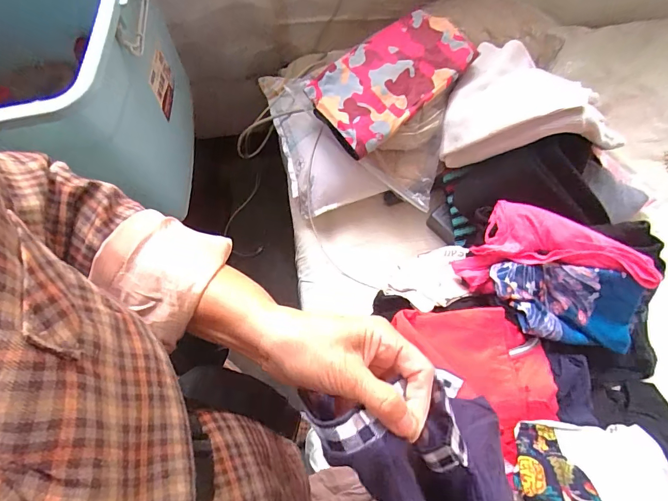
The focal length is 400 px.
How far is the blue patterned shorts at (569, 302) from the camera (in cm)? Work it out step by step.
Edge pixels: (490, 275), (647, 301)
True span ≈ 26.8 cm
Span in the image = √((647 - 490)² + (301 - 275)²) = 159 px
Distance = focal length · true span / span in the image = 400 · 26.8 / 159 = 67.4 cm
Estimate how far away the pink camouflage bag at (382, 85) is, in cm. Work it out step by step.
Edge pixels: (329, 126), (452, 23)
True span ≈ 31.9 cm
Span in the image = √((452 - 329)² + (126 - 23)²) = 160 px
Distance = focal length · true span / span in the image = 400 · 31.9 / 160 = 79.8 cm
